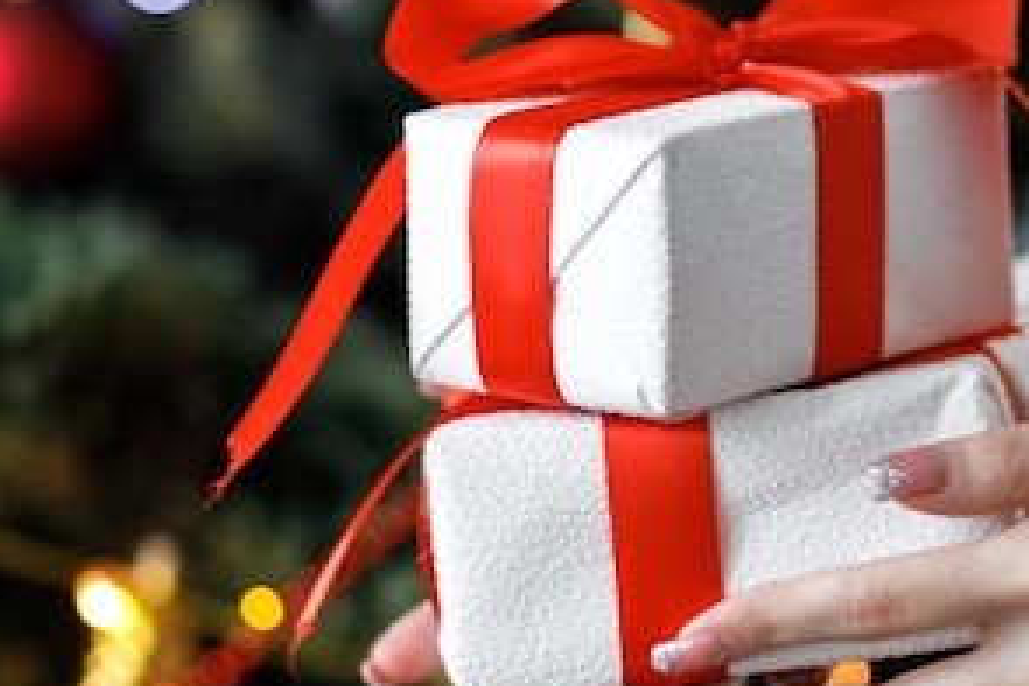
I want to know how far the red bauble @ (19, 89) is from the camera.
A) 132.9 cm B) 228.3 cm
A
In this image, is the spot at (544, 677) over 200 cm away from the camera?
A) Yes B) No
B
How far back from the lens is the red ribbon @ (624, 82)?
A) 86.4 cm B) 58.2 cm
A
how much behind the white gift box @ (719, 243) is the spot at (215, 229)
A) 121.7 cm B) 56.9 cm C) 12.4 cm D) 26.6 cm
B
Which of the spot at (99, 320) and the stacked gift box @ (687, 292) is at the greater distance from the camera?
A) the spot at (99, 320) B) the stacked gift box @ (687, 292)
A
Give me the depth of the spot at (824, 355).
A) 38.7 cm B) 84.7 cm
B
